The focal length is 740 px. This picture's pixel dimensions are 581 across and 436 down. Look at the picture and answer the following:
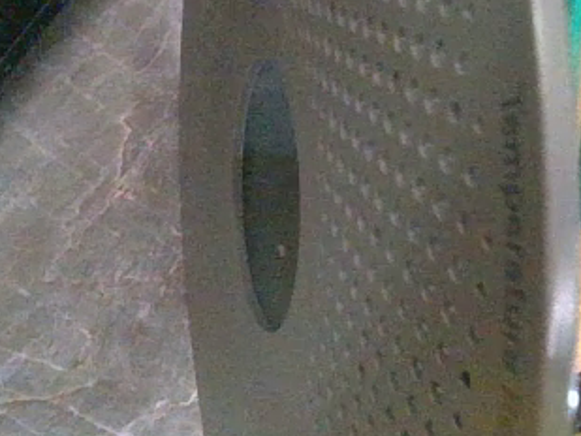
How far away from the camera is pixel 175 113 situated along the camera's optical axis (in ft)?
0.808

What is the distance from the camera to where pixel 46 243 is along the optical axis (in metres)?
0.234

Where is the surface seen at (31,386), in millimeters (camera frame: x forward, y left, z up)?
(232, 78, -51)

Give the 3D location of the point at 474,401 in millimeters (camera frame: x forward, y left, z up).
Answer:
(68, -17, -17)

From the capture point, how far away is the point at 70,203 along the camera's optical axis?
237 millimetres

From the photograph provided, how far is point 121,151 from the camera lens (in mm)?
241

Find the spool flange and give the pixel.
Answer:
(393, 31)

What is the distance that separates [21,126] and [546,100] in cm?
20.6

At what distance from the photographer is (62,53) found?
237 mm

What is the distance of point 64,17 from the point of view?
0.238m

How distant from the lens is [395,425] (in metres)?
0.085

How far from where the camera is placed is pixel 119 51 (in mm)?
242

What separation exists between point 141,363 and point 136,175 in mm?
60
